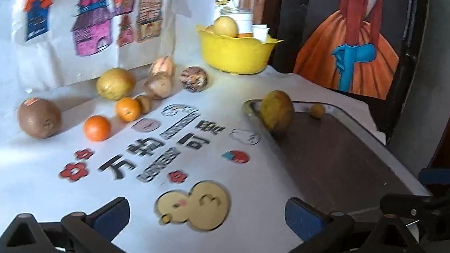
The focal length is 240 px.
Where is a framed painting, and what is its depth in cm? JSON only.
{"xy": [359, 11], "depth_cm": 76.8}
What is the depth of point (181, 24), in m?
0.533
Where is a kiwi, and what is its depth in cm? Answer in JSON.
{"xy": [40, 118], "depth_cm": 23.2}
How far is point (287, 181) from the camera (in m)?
0.247
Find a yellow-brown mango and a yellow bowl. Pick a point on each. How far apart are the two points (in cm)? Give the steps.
Yellow-brown mango: pixel (277, 111), depth ~ 31.8 cm
Yellow bowl: pixel (235, 52), depth ~ 51.6 cm
Gap across the image ~ 15.9 cm
Depth gap = 51.6 - 31.8 = 19.8 cm
Distance = sqrt(gap across the image**2 + depth gap**2) = sqrt(15.9**2 + 19.8**2) = 25.4 cm
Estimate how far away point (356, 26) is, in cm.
80.6
